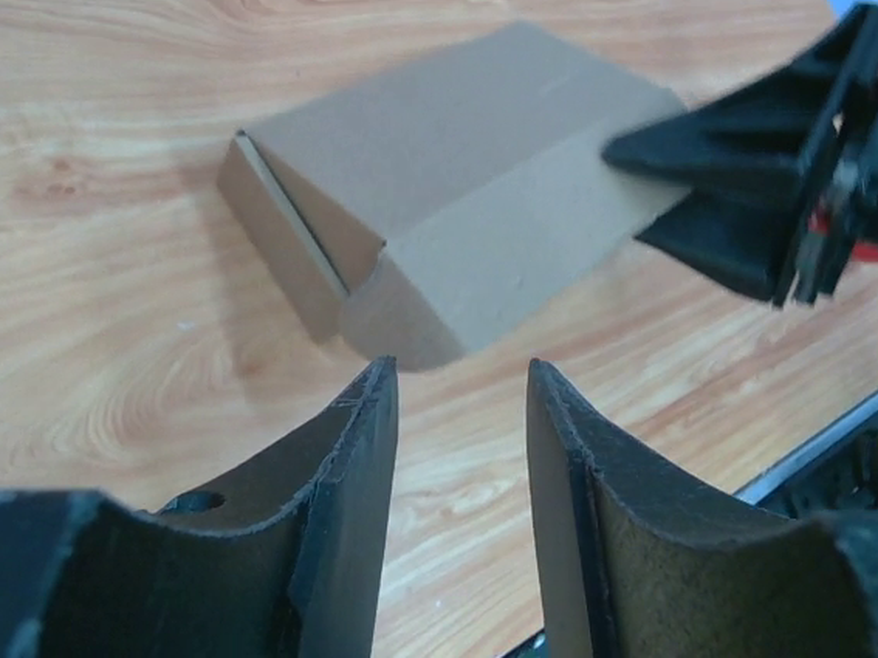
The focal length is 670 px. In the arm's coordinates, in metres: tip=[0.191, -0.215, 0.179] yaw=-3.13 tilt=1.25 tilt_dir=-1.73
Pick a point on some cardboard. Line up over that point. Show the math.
Cardboard: pixel (429, 202)
Spot straight below the gripper: (278, 439)
Gap right in the image ≈ 0.024 m
Gap up in the image ≈ 0.079 m
Image right, in the arm's axes = (cos(yaw), sin(yaw)) = (cos(-3.13), sin(-3.13)) = (-1.000, -0.012)
Image up, in the arm's axes = (-sin(yaw), cos(yaw)) = (0.012, -1.000)
Move = gap right × image right + gap up × image up = 0.024 × (-1.000, -0.012) + 0.079 × (0.012, -1.000) = (-0.023, -0.079) m
New position = tip + move = (0.191, -0.215) + (-0.023, -0.079) = (0.168, -0.294) m
Length of the move = √((-0.023)² + (-0.079)²) = 0.082 m
Already lined up (within 0.02 m)? 0.082 ≥ 0.02, so no
